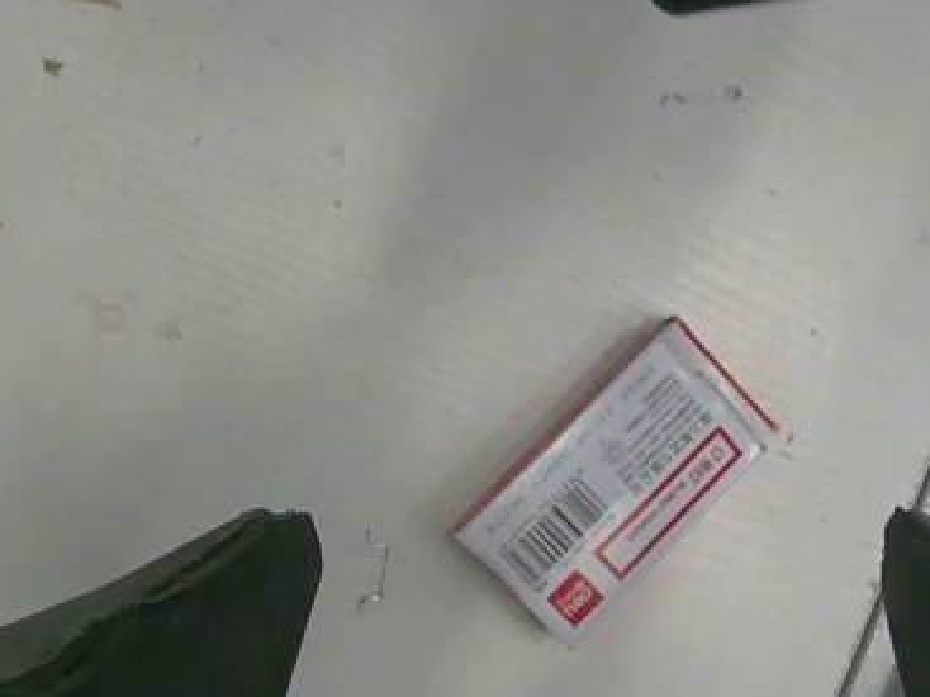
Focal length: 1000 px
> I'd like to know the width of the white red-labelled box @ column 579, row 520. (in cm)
Roughly 4.0 cm
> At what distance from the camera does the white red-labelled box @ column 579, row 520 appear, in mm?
Roughly 230 mm
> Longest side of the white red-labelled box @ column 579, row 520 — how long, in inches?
Roughly 2.8 in
